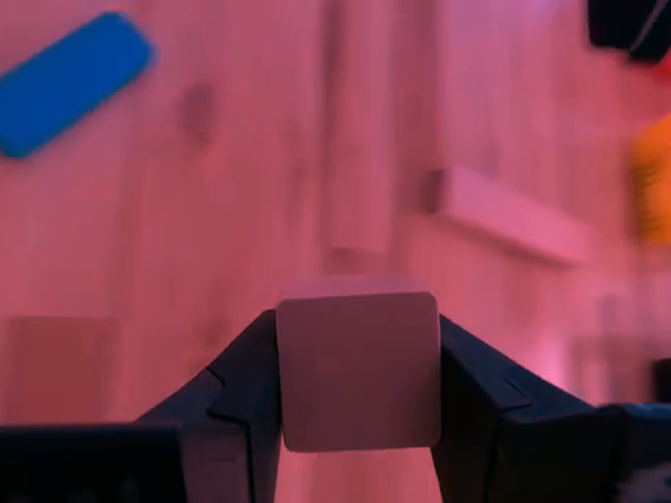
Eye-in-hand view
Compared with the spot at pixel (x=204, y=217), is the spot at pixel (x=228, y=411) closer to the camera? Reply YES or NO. YES
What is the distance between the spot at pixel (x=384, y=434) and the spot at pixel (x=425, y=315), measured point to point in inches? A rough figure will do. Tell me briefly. They're about 1 inch apart.
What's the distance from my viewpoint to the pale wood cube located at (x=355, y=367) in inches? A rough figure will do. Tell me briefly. 3 inches, roughly.
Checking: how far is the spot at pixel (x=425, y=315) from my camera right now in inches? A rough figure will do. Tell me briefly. I'd say 3 inches.
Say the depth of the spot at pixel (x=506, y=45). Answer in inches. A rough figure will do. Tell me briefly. 13 inches or so.
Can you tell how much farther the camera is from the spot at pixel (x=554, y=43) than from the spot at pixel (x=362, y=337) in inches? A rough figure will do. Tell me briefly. My estimate is 11 inches.
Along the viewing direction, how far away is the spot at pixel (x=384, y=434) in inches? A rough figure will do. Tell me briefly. Approximately 3 inches.
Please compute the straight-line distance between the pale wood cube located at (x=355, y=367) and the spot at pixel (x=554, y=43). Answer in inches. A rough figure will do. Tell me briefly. Best guess: 14 inches.
